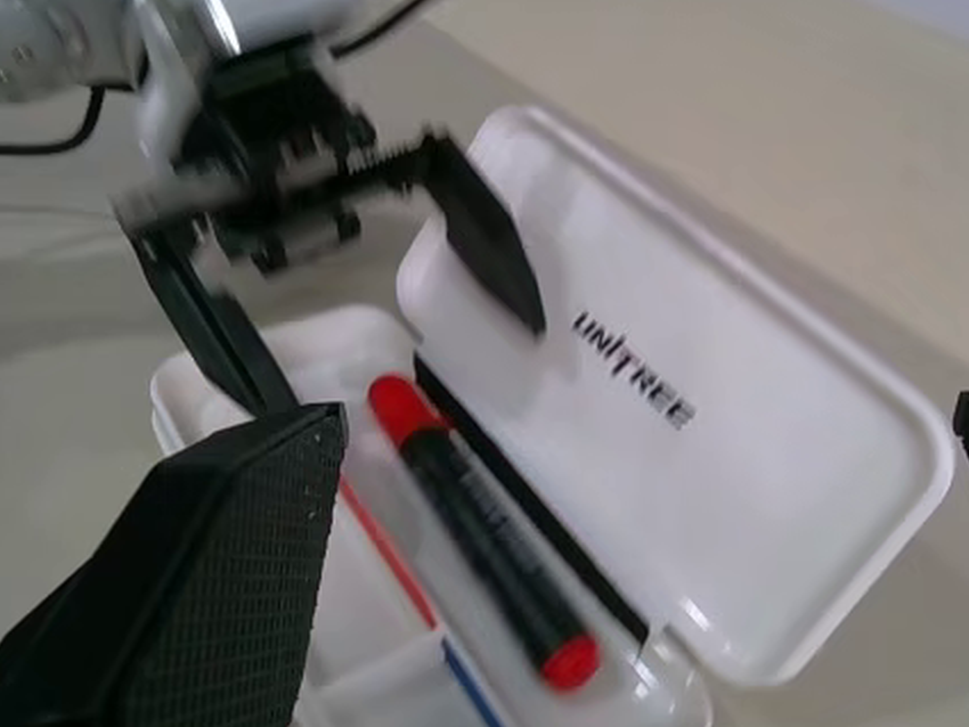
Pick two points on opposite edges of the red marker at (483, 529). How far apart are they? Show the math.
Physical size ≈ 1.6 cm
Edge pixels: (459, 546), (504, 516)
Size in the image = √((504 - 459)² + (546 - 516)²) = 54 px
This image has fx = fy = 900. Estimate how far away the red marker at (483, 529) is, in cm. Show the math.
Depth = focal length × physical size / size in the image = 900 × 1.6 / 54 = 26.7 cm
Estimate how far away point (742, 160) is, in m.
0.516
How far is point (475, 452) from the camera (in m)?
0.293
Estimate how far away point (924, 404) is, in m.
0.214
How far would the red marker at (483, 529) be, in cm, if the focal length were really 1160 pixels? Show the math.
Depth = focal length × physical size / size in the image = 1160 × 1.6 / 54 = 34.4 cm
